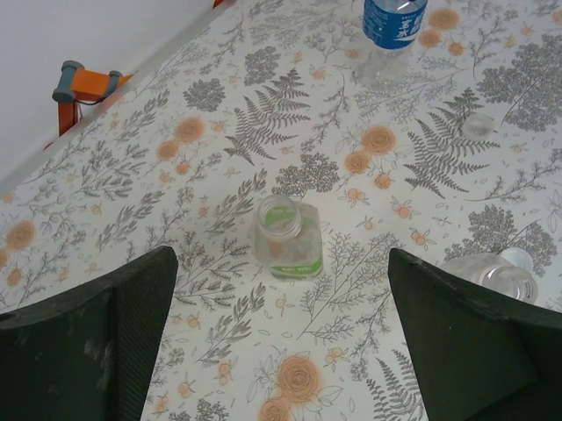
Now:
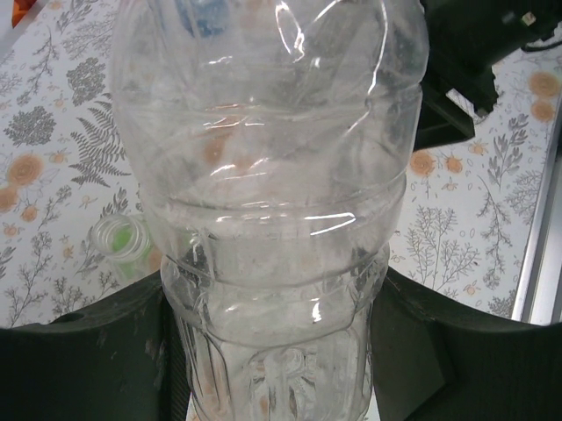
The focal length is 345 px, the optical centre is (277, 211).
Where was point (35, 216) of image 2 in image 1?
[186, 171]
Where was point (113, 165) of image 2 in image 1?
[262, 146]
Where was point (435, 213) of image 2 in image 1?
out of view
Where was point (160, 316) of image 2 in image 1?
on the gripper
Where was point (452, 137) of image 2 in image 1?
out of view
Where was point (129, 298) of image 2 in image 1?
on the gripper
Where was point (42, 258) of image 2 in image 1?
[182, 209]
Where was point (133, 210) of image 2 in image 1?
[268, 192]
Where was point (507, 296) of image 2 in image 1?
out of view
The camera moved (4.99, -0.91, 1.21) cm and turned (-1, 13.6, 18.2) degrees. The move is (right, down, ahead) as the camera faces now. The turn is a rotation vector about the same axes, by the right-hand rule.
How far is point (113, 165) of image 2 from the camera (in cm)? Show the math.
Same point in image 1: (262, 146)
Lens distortion: small
With the camera's turn undone = (262, 146) rotated by (1, -13.6, -18.2) degrees = (157, 158)
Parallax in x = 157 − 113 = 44 px
Pixels from centre = 157 − 277 = -120 px
Depth = (focal length × move right − pixels from centre × move ahead) / parallax = (345 × 4.99 − (-120) × 1.21) / 44 = (1721.55 − (-145.2)) / 44 = 1866.75 / 44 = 42.4 cm
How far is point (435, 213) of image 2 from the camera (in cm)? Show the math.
Same point in image 1: out of view, so can't triangulate
Depth ≈ 39.1 cm
